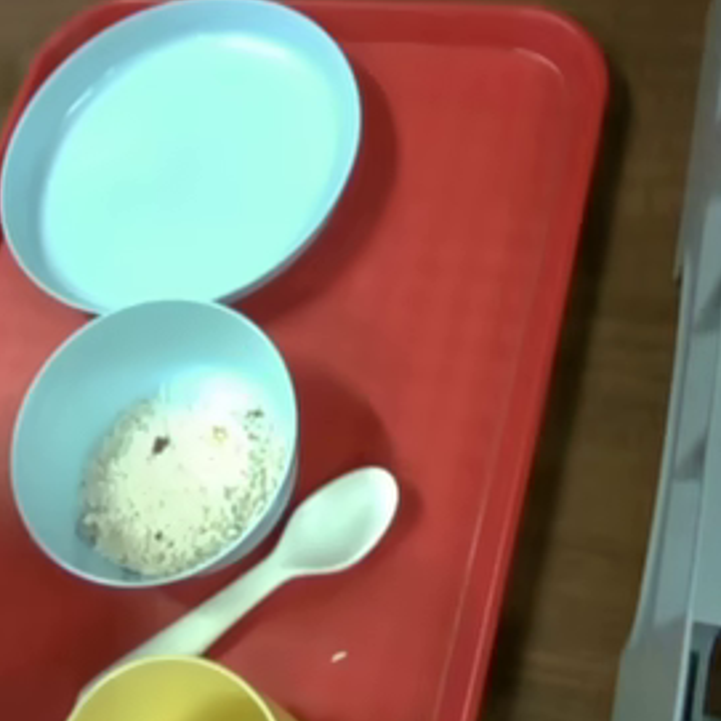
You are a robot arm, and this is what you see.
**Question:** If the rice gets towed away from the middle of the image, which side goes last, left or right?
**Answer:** right

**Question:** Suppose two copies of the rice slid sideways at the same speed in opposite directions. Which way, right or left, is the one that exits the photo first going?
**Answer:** left

